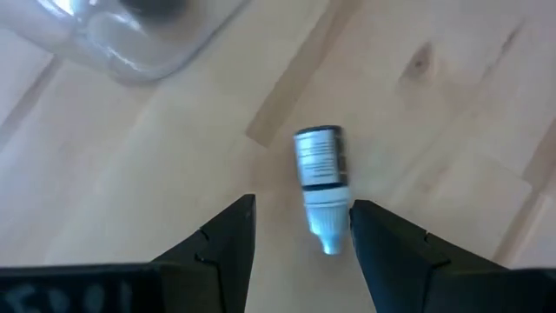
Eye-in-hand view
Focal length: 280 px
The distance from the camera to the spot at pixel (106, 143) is twelve centimetres.
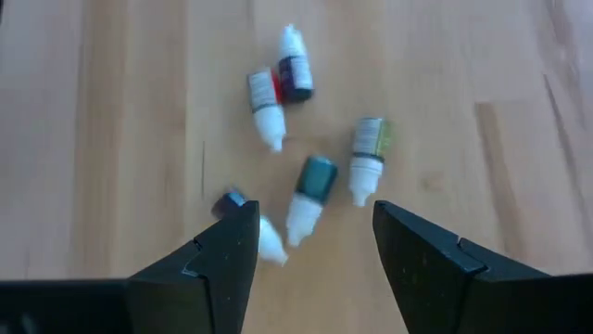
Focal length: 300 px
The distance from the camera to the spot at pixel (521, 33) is eighteen centimetres.
